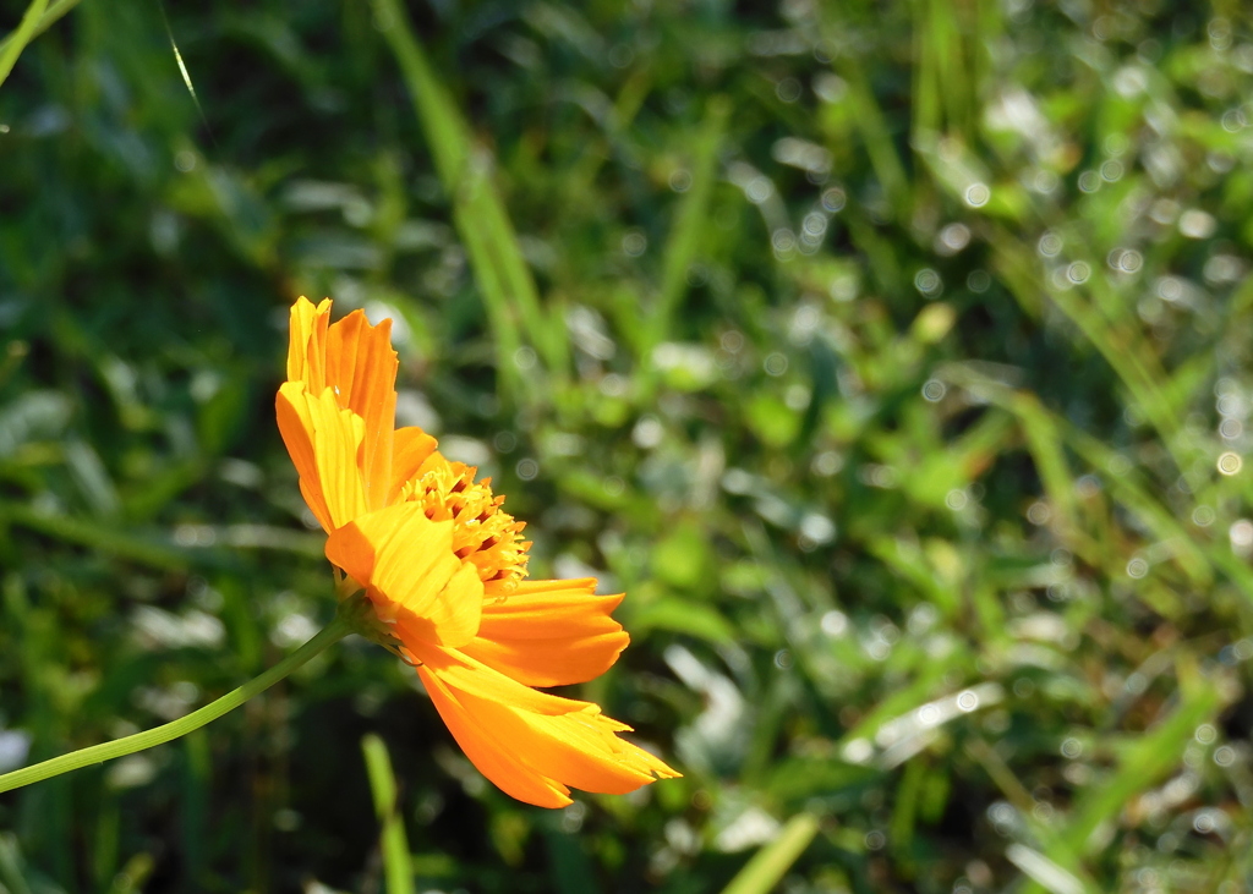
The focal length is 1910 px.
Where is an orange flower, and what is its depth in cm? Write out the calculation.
Pixel: (453, 572)
Opposite edges: (291, 324), (598, 790)
Span in pixels = √((598 - 291)² + (790 - 324)²) = 558 px
True span ≈ 4.4 cm
Distance = focal length × true span / span in pixels = 1910 × 4.4 / 558 = 15.1 cm
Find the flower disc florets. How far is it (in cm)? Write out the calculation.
Pixel: (472, 521)
Opposite edges: (426, 462), (520, 580)
Span in pixels = √((520 - 426)² + (580 - 462)²) = 151 px
True span ≈ 1.4 cm
Distance = focal length × true span / span in pixels = 1910 × 1.4 / 151 = 17.7 cm
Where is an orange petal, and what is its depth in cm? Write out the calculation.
Pixel: (531, 733)
Opposite edges: (409, 645), (677, 775)
Span in pixels = √((677 - 409)² + (775 - 645)²) = 298 px
True span ≈ 2.3 cm
Distance = focal length × true span / span in pixels = 1910 × 2.3 / 298 = 14.7 cm
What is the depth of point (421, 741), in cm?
25.9
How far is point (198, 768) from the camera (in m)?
0.24
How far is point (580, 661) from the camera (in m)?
0.16
